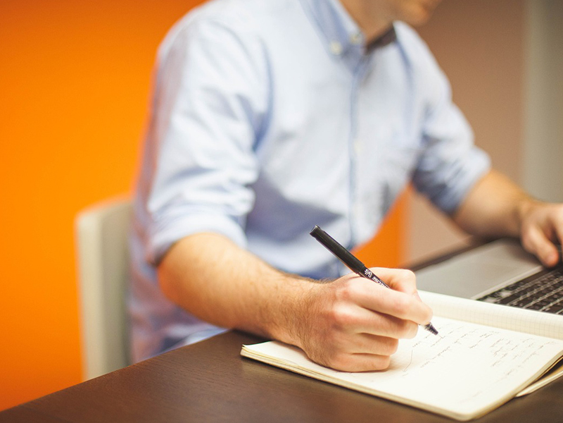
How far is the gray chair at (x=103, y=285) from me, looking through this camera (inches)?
Maybe 46.6 in.
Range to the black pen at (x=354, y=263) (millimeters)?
The depth is 752 mm.
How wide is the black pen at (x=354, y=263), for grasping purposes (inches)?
0.4 in wide.
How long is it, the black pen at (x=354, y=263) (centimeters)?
close to 13.5 cm
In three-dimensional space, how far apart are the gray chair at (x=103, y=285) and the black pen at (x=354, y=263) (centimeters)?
About 52.6 cm apart.
